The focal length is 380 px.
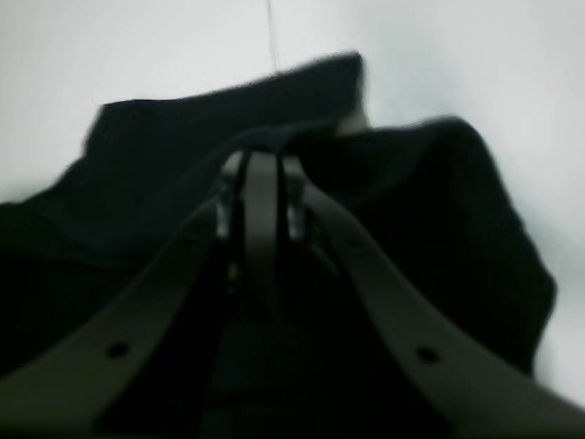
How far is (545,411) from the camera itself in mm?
51

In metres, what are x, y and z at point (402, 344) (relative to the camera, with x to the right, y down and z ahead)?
(0.017, 0.019, 0.061)

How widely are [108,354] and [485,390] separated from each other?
0.178ft

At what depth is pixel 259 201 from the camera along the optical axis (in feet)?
0.320

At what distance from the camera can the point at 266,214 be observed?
0.096 metres

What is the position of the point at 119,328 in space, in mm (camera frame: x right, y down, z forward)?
(-28, 18, 61)

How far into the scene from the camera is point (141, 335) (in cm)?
6.0

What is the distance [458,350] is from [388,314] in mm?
12

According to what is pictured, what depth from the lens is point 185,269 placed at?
0.076 metres

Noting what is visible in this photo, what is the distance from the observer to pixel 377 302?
69 millimetres

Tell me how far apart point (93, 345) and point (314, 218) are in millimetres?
55

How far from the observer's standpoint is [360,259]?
0.080 meters

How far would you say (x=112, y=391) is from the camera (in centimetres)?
4.9
